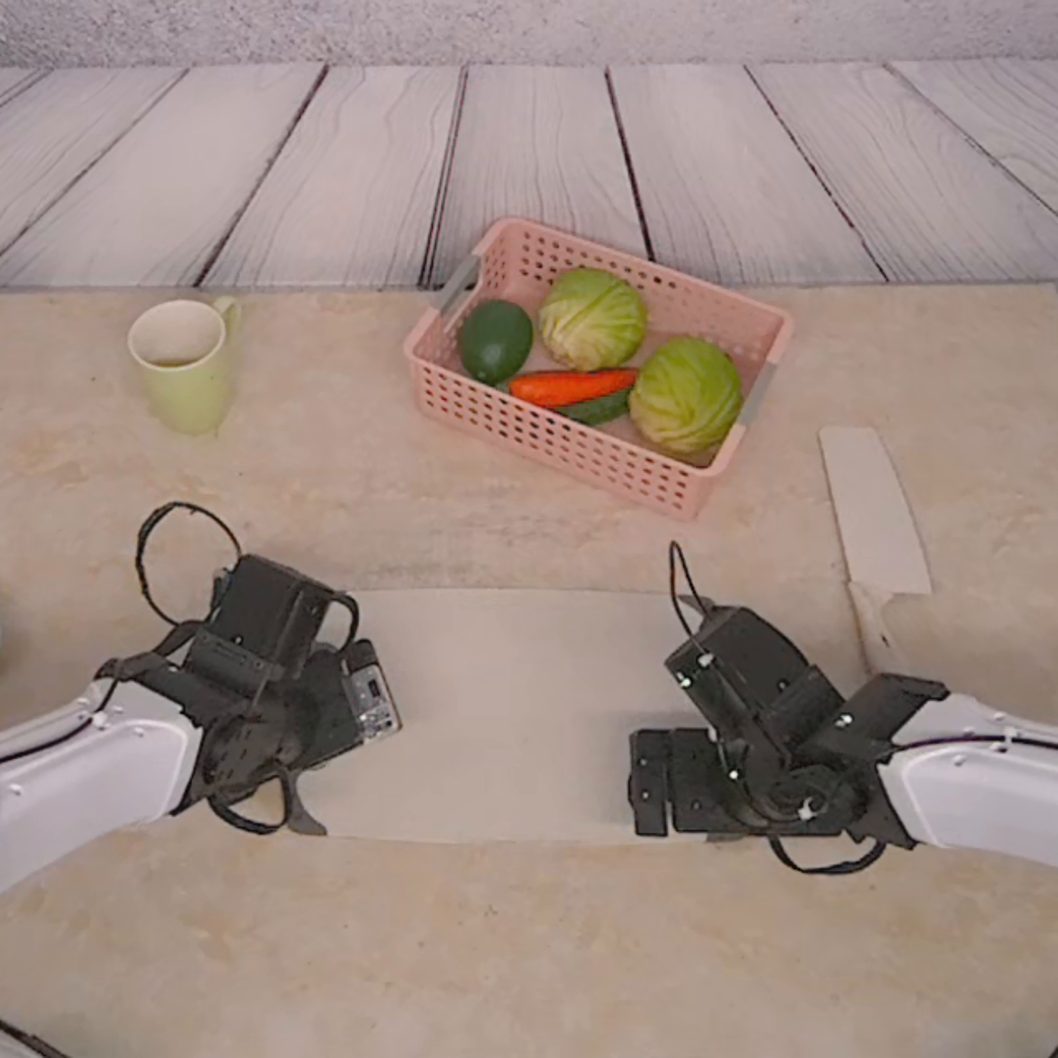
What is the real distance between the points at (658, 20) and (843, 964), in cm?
72.7
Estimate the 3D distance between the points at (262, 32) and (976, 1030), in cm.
90.6
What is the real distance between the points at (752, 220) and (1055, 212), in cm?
29.5
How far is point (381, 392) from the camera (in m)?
1.16
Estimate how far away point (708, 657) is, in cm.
71.8
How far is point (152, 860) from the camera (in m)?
0.88
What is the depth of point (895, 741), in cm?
62.3
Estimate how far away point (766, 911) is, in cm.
85.2
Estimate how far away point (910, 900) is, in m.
0.86
